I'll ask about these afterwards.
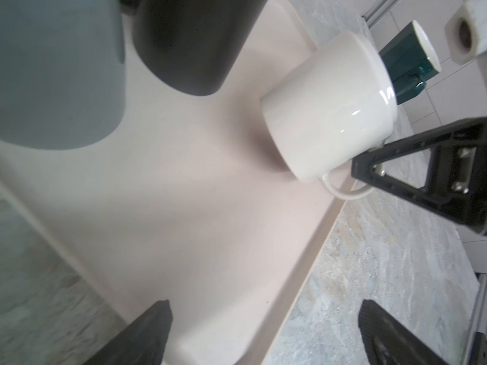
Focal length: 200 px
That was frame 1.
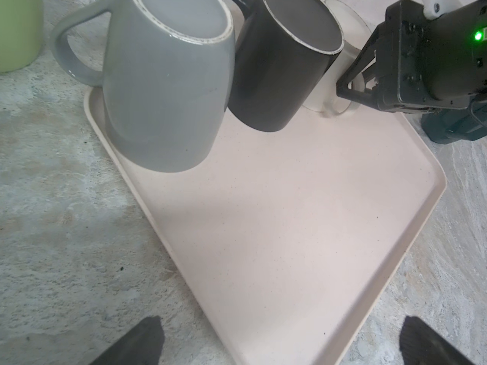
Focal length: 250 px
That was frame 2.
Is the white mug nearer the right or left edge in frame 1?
right

